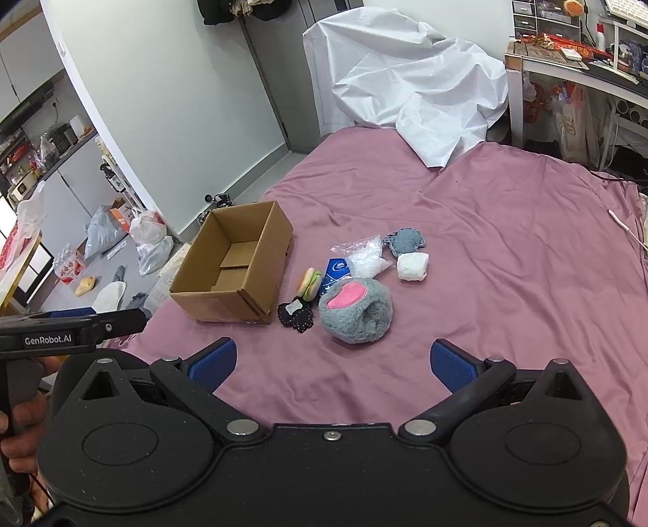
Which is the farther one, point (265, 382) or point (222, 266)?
point (222, 266)

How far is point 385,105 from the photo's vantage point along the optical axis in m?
0.786

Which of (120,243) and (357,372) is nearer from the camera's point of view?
(357,372)

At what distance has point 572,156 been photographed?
2.305 feet

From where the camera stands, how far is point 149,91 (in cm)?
105.4

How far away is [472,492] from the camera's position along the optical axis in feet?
0.119

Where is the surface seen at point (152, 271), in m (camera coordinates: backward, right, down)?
(-1.411, -0.958, 0.022)

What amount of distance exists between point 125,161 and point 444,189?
1.365 metres

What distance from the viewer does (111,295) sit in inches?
54.28

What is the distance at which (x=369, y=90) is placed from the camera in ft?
2.571

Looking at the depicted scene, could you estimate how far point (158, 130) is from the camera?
118.1cm

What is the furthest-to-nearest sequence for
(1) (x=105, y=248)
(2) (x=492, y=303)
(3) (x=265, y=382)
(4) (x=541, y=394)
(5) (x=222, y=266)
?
(1) (x=105, y=248), (5) (x=222, y=266), (3) (x=265, y=382), (2) (x=492, y=303), (4) (x=541, y=394)

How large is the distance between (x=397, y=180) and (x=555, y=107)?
2.176 ft

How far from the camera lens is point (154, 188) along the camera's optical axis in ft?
4.204

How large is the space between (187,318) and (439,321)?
439 millimetres

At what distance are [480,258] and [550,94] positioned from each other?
0.765 metres

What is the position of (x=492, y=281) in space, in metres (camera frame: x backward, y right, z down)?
(-0.384, 0.226, 0.020)

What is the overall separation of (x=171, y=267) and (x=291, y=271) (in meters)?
1.083

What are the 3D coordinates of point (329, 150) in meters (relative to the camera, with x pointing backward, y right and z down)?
(-0.776, -0.009, -0.316)

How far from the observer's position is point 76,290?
1.533 metres

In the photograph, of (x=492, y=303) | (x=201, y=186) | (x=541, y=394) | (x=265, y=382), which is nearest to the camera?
(x=541, y=394)

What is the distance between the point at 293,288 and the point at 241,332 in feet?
0.375

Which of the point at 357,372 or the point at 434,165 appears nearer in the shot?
the point at 357,372
